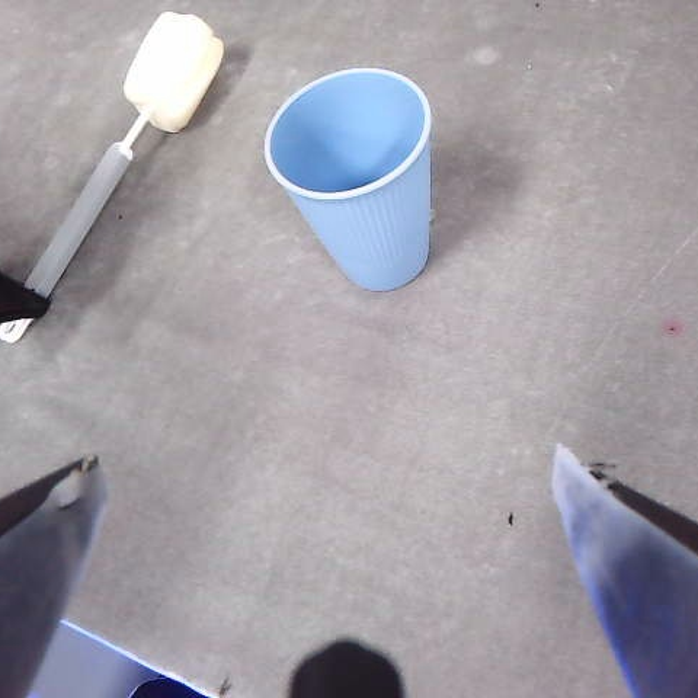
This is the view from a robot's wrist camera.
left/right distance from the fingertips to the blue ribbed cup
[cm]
0.8 cm to the right.
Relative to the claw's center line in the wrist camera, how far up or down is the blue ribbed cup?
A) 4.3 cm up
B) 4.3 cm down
A)
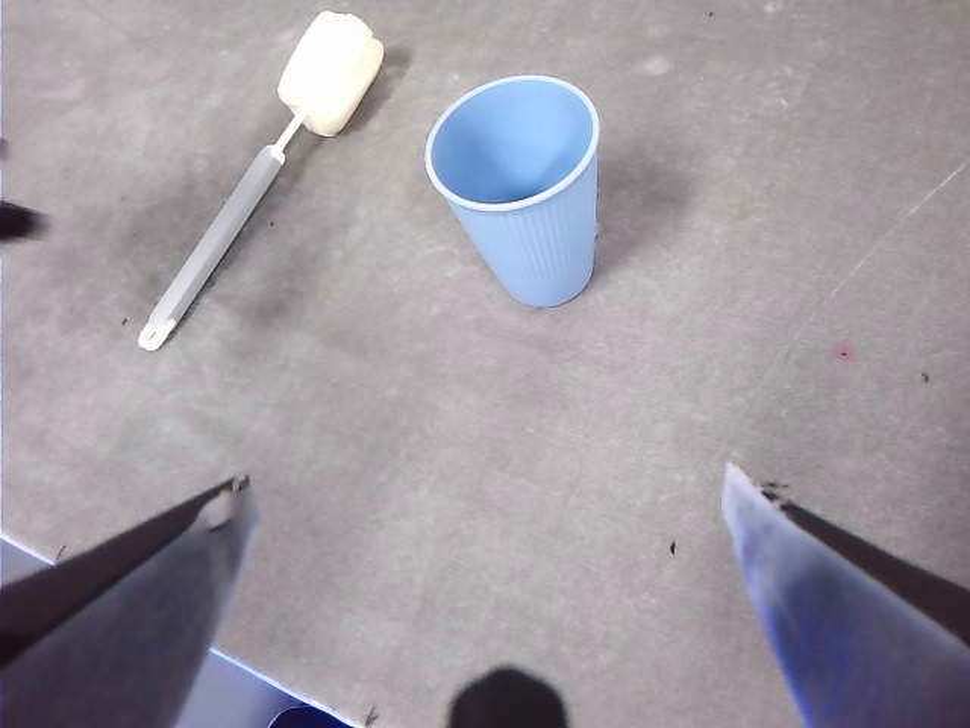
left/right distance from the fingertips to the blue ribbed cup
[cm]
0.8 cm to the right.
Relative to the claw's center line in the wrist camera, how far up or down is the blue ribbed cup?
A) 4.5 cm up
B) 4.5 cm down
A)
